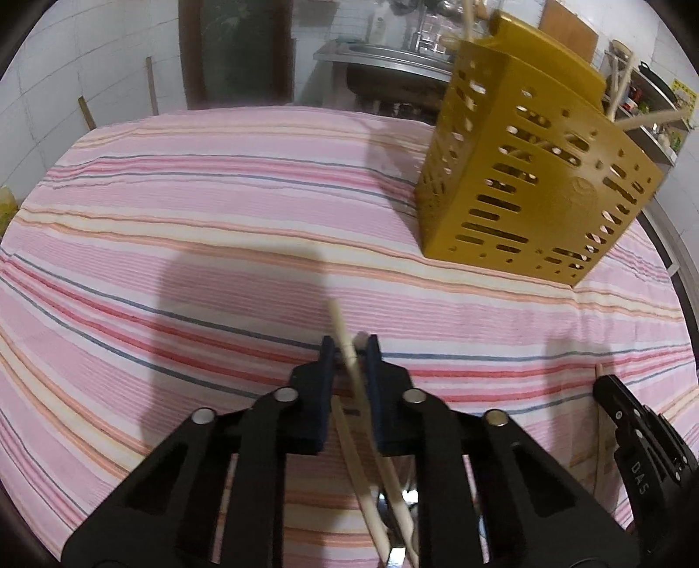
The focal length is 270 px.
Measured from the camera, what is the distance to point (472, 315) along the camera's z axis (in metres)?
0.144

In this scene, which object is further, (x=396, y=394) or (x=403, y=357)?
(x=403, y=357)

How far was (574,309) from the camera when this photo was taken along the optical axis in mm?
156

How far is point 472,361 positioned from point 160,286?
179mm

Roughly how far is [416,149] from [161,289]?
243 mm

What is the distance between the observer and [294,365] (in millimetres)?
118

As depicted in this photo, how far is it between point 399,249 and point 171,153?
23.1 cm

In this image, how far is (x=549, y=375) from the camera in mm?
123

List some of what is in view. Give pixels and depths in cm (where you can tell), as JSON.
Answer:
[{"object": "pale chopstick", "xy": [343, 332], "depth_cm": 12.5}, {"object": "striped tablecloth", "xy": [218, 209], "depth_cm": 16.4}, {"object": "spoon", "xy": [386, 513]}]

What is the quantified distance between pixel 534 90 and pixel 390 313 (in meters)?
0.131

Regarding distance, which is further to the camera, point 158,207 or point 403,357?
point 158,207

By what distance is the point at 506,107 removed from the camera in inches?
3.28

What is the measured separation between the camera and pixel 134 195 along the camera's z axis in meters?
0.164

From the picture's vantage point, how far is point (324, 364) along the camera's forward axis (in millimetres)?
97

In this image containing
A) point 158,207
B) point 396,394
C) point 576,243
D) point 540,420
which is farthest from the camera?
point 158,207

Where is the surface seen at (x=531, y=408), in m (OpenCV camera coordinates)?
(0.102, 0.073, 0.112)

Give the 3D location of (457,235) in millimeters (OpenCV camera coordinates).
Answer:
(63, -25, 147)

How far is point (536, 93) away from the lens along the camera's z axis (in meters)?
0.073
